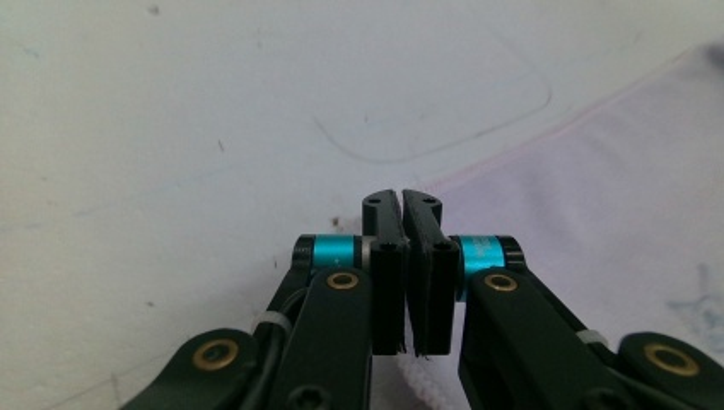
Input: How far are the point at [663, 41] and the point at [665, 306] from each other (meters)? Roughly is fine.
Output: 0.24 m
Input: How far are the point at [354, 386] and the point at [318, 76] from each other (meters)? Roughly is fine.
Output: 0.16 m
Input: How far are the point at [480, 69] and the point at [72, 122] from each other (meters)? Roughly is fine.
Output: 0.20 m
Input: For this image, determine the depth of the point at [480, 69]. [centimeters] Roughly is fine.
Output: 21 cm
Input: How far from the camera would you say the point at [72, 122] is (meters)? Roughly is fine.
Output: 0.14 m
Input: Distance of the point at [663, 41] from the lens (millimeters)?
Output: 276 mm
